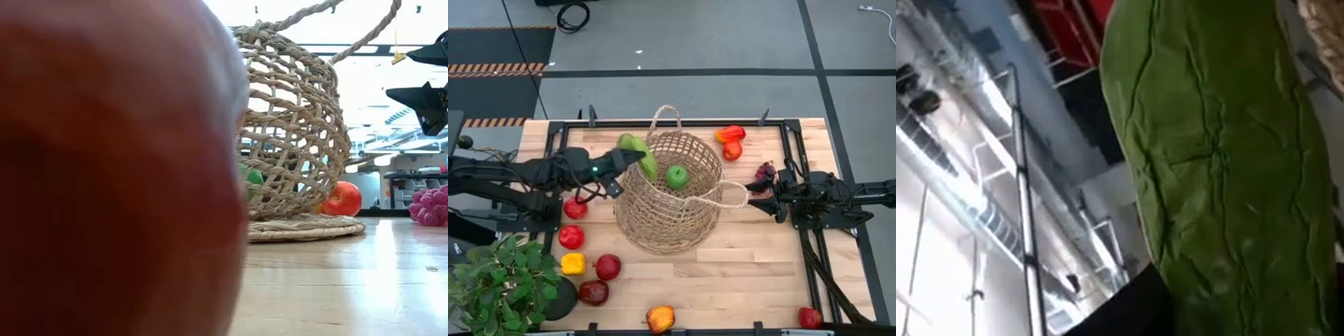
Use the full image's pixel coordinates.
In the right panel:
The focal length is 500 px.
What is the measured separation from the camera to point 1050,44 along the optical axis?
519.7 centimetres

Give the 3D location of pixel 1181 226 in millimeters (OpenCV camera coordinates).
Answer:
(11, 10, 86)

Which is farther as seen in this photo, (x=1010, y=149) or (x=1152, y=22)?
(x=1010, y=149)

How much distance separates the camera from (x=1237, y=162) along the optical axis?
83 millimetres

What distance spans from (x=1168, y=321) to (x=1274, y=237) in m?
0.024

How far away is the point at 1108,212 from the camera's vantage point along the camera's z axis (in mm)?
5890

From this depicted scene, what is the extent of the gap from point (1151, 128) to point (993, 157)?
212.04 inches

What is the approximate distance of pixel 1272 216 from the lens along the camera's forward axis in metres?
0.082

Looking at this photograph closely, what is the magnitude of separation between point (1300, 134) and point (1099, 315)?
1.73 inches

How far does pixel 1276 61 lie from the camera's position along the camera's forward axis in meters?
0.082

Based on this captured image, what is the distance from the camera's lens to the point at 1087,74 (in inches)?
210.36

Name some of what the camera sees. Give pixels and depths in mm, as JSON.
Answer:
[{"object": "long wrinkled green vegetable", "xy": [1224, 165], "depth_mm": 83}]

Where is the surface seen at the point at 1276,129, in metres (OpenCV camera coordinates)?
(0.026, -0.007, 0.081)

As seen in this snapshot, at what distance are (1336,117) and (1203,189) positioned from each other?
11.565 ft

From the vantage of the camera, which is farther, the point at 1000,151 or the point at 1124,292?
the point at 1000,151

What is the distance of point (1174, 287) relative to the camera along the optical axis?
0.087 metres

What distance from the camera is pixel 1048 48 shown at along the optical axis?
522.8cm
